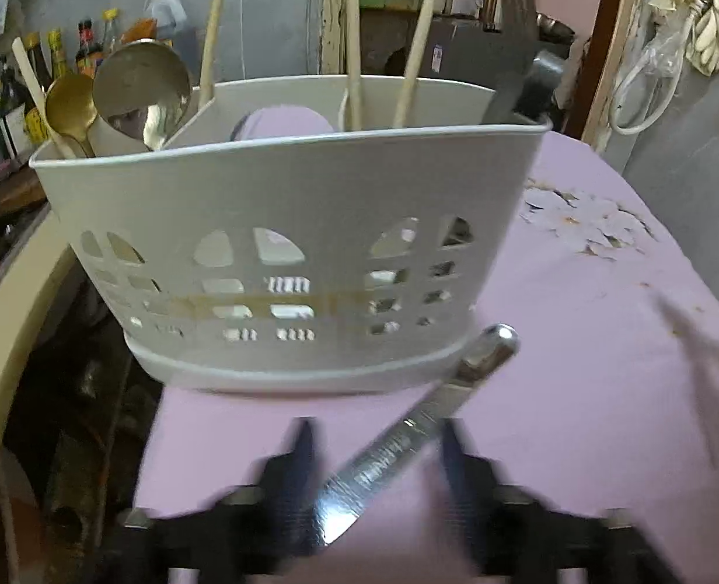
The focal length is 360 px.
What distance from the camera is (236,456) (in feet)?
0.462

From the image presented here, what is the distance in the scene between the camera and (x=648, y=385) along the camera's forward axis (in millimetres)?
167

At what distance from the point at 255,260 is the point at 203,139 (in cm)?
6.7

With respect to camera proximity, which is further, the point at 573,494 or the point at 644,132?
the point at 644,132

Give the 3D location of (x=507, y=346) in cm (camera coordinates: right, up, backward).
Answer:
(8.1, -2.8, -18.3)

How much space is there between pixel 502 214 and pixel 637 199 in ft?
1.311

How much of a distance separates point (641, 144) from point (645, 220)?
2.198 ft

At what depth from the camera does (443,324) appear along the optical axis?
0.147 m

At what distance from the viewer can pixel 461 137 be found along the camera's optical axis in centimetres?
8.2

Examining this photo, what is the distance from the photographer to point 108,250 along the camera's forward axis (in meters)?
0.100

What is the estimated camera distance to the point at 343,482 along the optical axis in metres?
0.131

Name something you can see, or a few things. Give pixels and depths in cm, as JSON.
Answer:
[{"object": "knife", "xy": [413, 437], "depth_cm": 14.8}, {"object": "caddy", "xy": [290, 256], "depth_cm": 10.8}]

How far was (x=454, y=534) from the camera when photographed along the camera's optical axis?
11.8 cm

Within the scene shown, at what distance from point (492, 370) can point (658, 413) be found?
11.8cm

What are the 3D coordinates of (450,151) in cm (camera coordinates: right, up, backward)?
(2.3, 3.6, -8.5)

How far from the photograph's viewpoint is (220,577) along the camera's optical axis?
0.149 feet

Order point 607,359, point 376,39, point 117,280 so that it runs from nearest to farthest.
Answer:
point 117,280 < point 607,359 < point 376,39

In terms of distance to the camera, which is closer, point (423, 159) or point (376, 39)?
point (423, 159)
